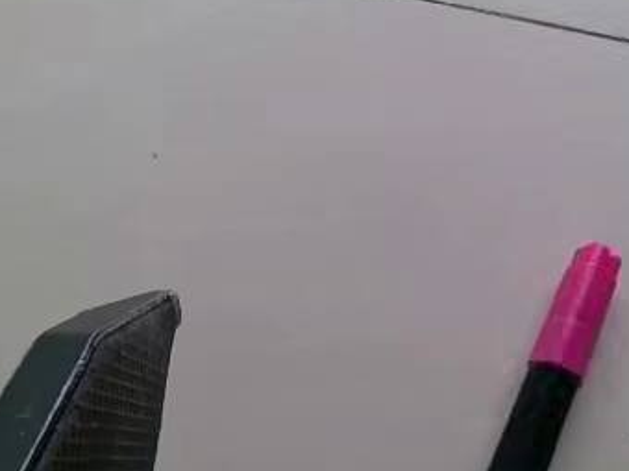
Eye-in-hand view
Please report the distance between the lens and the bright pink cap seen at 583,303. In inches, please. 6.5in
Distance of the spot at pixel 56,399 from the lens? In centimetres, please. 6.5cm
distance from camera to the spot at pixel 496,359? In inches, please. 6.6in
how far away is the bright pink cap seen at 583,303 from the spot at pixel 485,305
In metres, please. 0.022m
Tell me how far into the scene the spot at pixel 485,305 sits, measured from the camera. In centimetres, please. 17.5cm
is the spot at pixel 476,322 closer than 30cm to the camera yes
